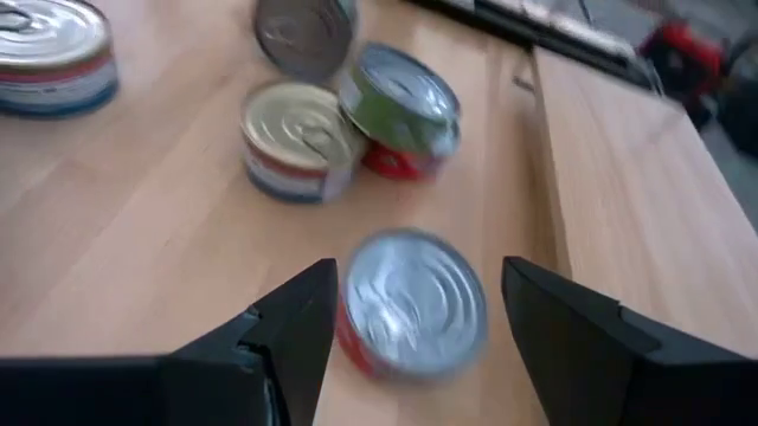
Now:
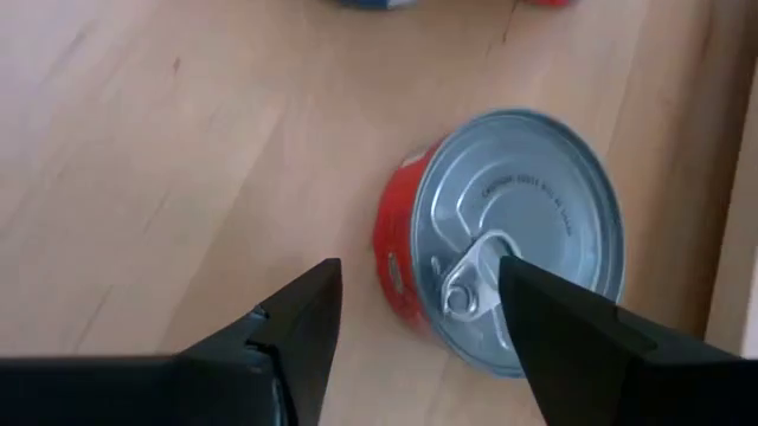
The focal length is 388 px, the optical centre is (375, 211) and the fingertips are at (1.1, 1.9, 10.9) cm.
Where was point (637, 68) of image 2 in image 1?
[488, 204]
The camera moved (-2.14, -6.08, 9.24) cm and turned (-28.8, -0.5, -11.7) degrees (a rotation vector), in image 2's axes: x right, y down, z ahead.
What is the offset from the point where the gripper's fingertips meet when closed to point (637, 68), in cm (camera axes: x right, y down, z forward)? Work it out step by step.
In image 1: (488, 204)
Lens distortion: small
Corrected for the turn = (488, 204) rotated by (28.8, 0.5, 11.7) degrees = (528, 19)
Parallax in x = 528 - 637 = -109 px
Pixels from centre = 528 - 375 = 153 px
Depth = (focal length * move right - pixels from centre * move ahead) / parallax = (388 * (-2.14) - 153 * 9.24) / (-109) = (-830.32 - 1413.72) / (-109) = -2244.04 / (-109) = 20.6 cm
Right of the camera ≈ 14.1 cm
Down from the camera ≈ -7.8 cm
Offset = (right, down, depth) - fingertips = (14.1, -7.8, 20.6) - (1.1, 1.9, 10.9) = (13.0, -9.7, 9.7) cm
If I closed now, would that point be between the fingertips? no
